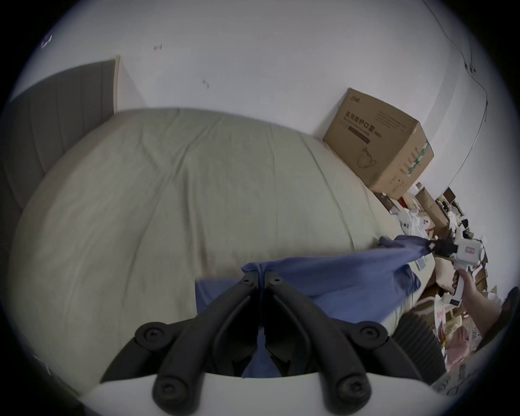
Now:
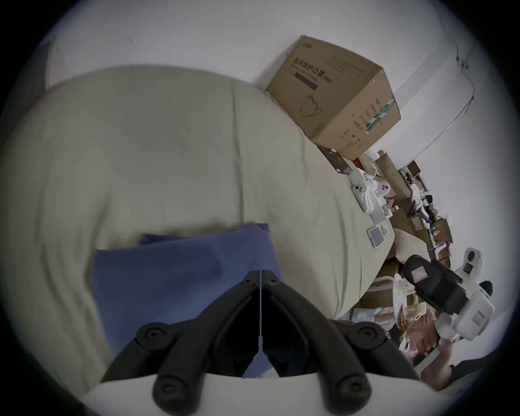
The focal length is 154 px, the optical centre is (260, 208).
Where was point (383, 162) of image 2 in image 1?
[422, 196]
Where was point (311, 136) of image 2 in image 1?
[368, 185]
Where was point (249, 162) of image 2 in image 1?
[345, 213]
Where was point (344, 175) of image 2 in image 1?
[395, 216]
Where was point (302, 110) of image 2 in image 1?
[359, 161]
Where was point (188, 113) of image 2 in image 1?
[295, 172]
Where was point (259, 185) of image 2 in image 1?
[354, 230]
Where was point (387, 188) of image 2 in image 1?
[428, 221]
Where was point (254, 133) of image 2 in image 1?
[338, 189]
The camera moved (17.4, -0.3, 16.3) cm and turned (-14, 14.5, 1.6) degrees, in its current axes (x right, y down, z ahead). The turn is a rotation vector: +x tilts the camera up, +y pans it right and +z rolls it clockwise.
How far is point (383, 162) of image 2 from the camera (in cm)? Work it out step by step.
Match in image 1: (422, 196)
Lens distortion: too large to triangulate
Depth by eye ≈ 117.6 cm
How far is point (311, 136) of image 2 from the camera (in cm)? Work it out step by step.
Match in image 1: (368, 185)
Lens distortion: too large to triangulate
Depth by eye ≈ 63.9 cm
